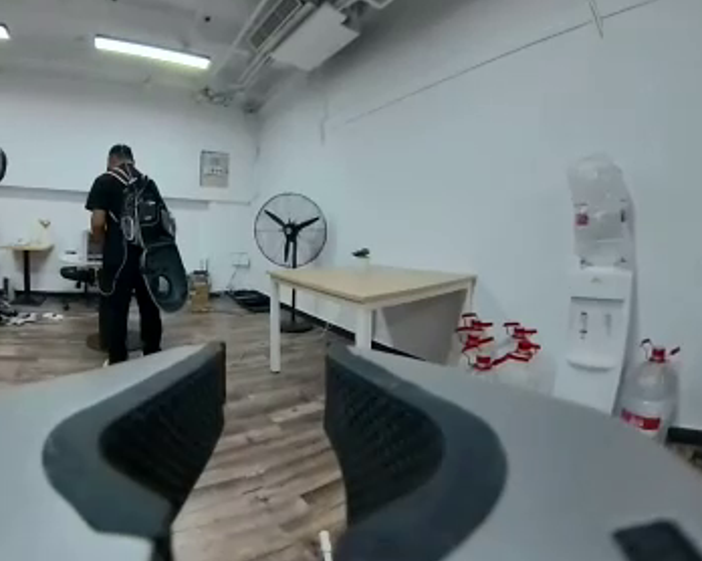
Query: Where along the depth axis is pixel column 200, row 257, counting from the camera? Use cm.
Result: I'd say 394.1 cm.
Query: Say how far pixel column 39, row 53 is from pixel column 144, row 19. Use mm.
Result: Just about 1508 mm.
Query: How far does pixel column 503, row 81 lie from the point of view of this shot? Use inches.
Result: Roughly 61.9 in.
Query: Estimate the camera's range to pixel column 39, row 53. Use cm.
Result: 165.2 cm, roughly.
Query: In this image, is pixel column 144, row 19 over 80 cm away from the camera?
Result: yes
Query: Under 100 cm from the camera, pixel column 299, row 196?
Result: no
